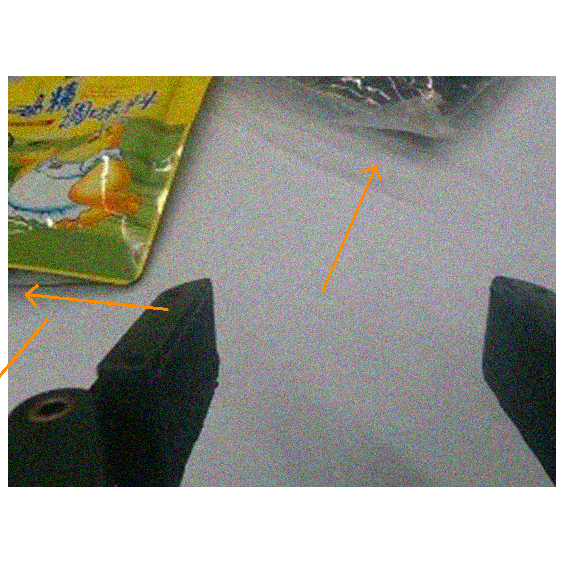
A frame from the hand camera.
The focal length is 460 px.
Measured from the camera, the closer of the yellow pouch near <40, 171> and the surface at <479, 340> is the surface at <479, 340>.
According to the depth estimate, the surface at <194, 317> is 9 centimetres from the camera.
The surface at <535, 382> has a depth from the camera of 8 centimetres.
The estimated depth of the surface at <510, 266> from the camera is 17 centimetres.
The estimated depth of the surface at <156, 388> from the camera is 7 centimetres.
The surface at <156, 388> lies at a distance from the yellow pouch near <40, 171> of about 18 centimetres.
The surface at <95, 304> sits 19 centimetres from the camera.
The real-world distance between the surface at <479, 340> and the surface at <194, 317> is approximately 11 centimetres.
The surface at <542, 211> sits 18 centimetres from the camera.
